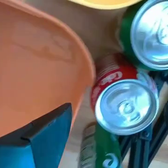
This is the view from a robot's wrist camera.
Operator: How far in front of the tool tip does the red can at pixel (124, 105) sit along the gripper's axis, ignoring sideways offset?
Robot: 26 mm.
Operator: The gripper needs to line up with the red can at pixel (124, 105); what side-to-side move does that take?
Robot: Right by 5 mm.
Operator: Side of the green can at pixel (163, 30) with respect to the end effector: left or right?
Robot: Right.
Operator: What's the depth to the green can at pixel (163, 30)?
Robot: 114 mm.
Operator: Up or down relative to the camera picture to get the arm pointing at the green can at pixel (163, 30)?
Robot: Up.
